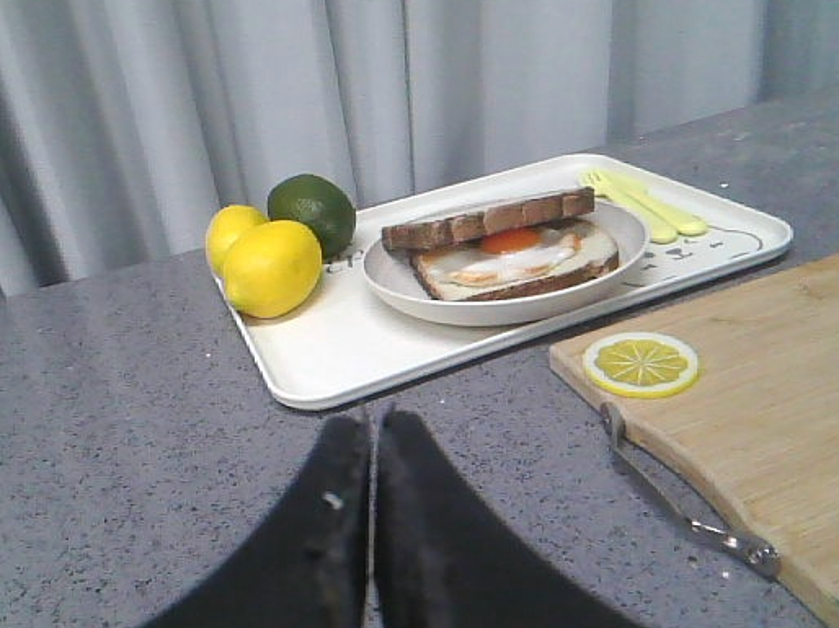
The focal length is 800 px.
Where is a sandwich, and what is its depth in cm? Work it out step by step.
Pixel: (526, 247)
Edge pixels: (411, 266), (606, 233)
Size in the image = sqrt((606 - 411)**2 + (266 - 233)**2) = 198 px
True size ~ 13.7 cm
Distance = focal length * true size / size in the image = 800 * 13.7 / 198 = 55.4 cm
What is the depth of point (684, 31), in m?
0.830
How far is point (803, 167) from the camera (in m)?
0.675
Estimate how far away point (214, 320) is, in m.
0.596
